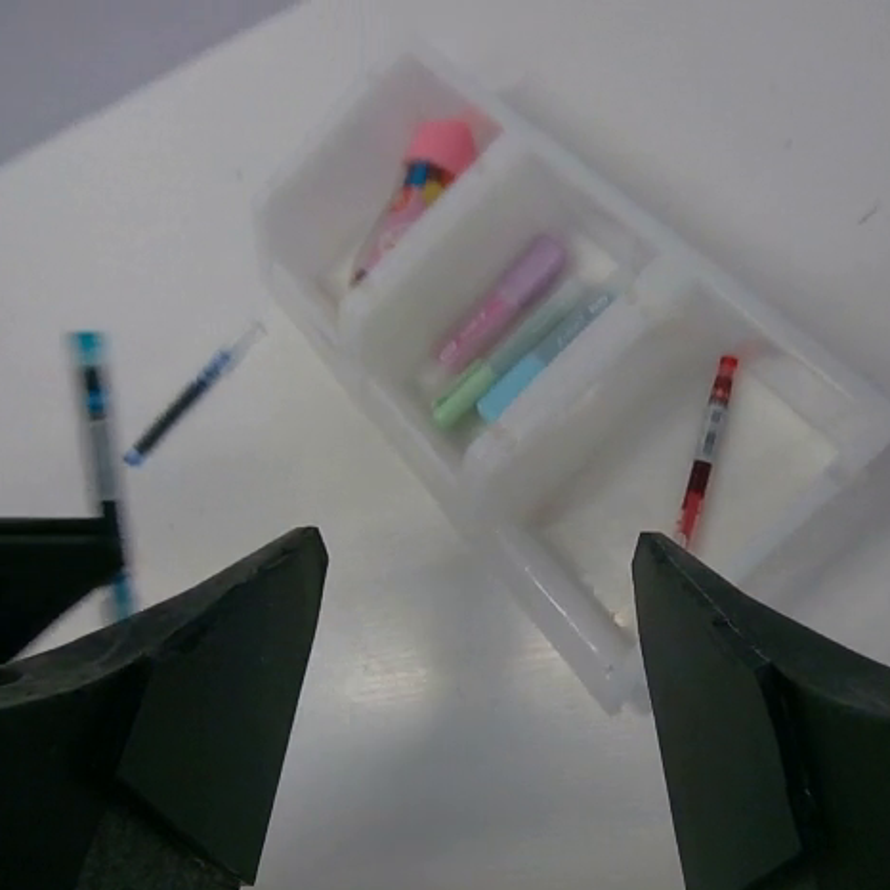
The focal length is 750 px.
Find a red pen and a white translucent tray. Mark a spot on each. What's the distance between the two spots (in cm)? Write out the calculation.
Red pen: at (719, 405), depth ≈ 38.9 cm
White translucent tray: at (552, 487), depth ≈ 40.5 cm
Difference across the image ≈ 9.6 cm
Depth difference = 40.5 − 38.9 = 1.6 cm
Total distance = √(difference across the image² + depth difference²) = √(9.6² + 1.6²) = 9.7 cm
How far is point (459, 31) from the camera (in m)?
0.540
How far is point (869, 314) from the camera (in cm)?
38.2
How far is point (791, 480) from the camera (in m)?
0.374
